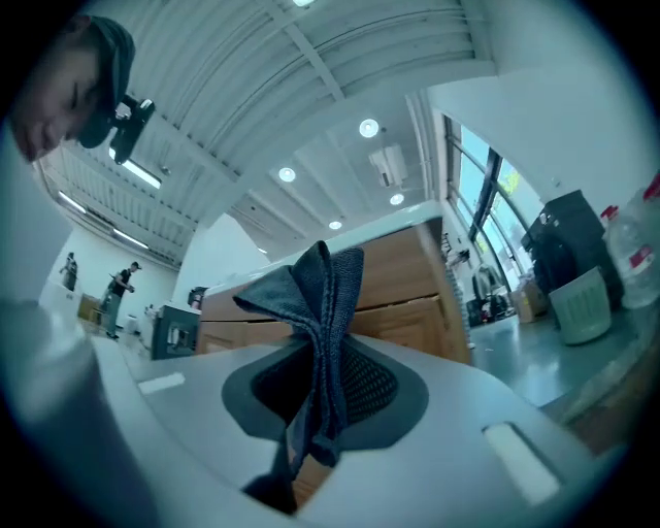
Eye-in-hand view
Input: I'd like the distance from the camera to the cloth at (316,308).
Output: Around 10 cm.
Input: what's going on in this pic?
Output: A fisheye gripper view shows a dark cloth held up in front of wooden cabinets in a bright room, with a person in a cap at the upper left and others in the background.
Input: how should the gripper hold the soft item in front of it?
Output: Pinch a bunched fold of the fabric firmly so it doesn't slip out.
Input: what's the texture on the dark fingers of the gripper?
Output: a grid of small bumps or dots
